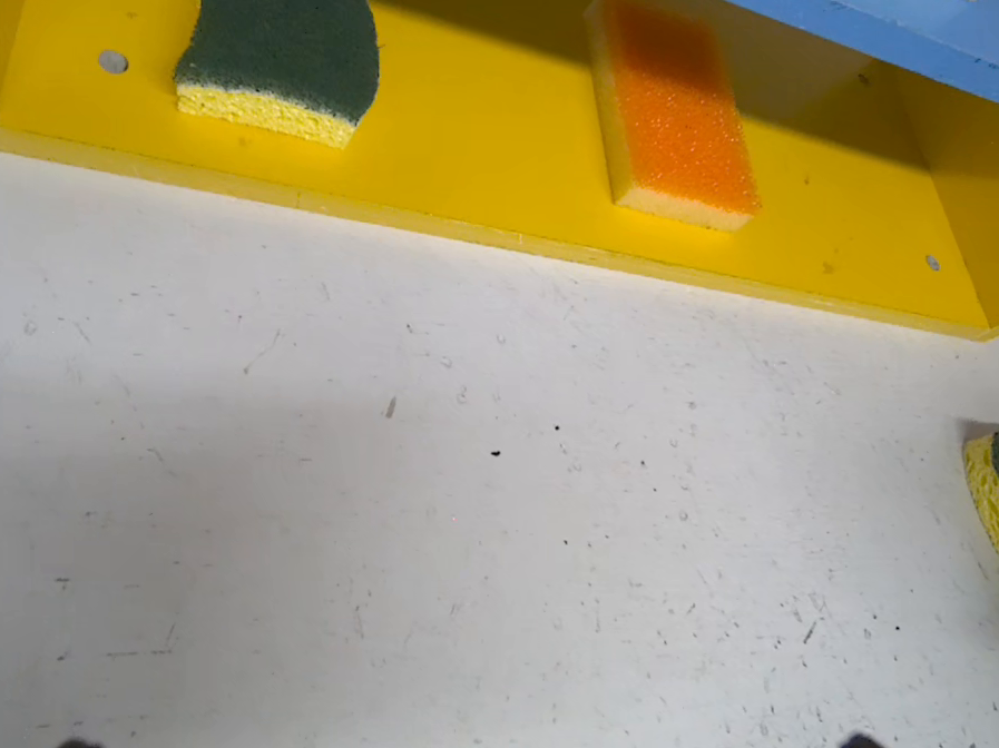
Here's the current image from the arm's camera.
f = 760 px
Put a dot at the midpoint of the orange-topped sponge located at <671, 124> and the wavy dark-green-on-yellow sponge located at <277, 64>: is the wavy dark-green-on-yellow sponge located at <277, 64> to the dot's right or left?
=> left
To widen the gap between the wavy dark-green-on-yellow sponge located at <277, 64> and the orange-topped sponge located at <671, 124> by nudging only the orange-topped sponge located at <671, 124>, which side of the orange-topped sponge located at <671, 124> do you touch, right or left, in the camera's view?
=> left
